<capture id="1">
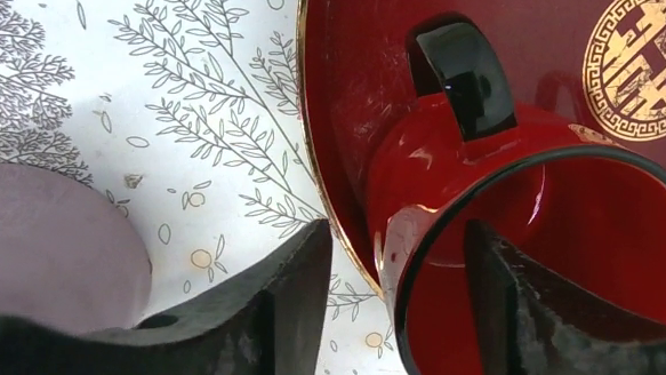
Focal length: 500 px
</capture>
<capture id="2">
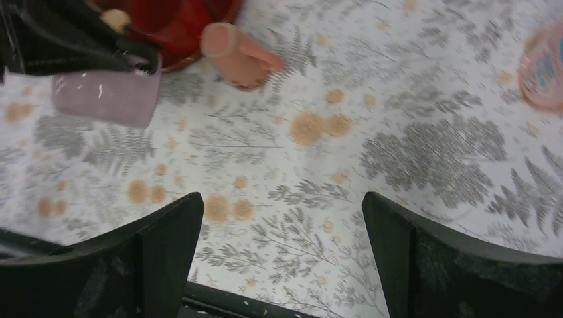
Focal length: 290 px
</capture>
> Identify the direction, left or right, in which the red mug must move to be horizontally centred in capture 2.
right
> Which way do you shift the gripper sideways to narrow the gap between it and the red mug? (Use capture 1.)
right
